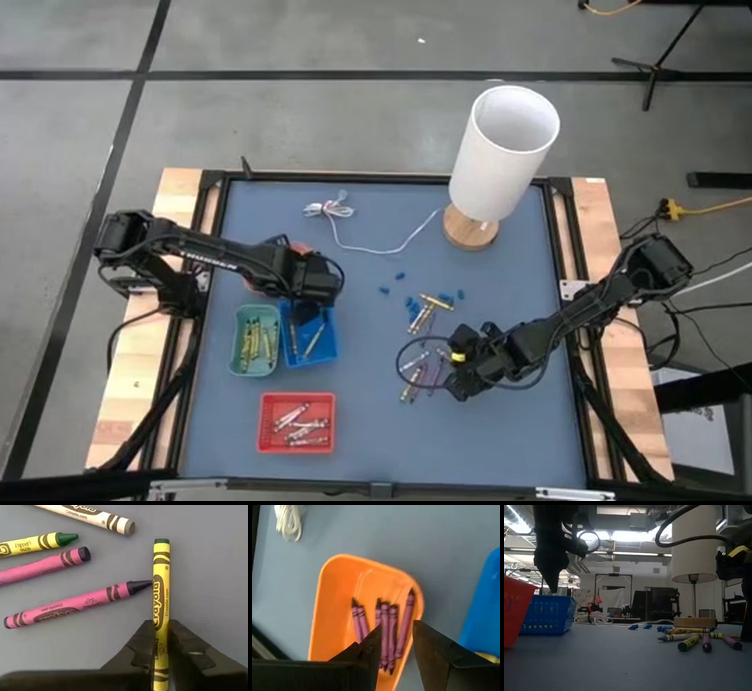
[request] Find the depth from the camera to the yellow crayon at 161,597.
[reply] Around 98 millimeters.
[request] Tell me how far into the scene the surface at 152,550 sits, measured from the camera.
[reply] Around 107 millimeters.
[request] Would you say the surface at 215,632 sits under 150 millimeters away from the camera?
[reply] yes
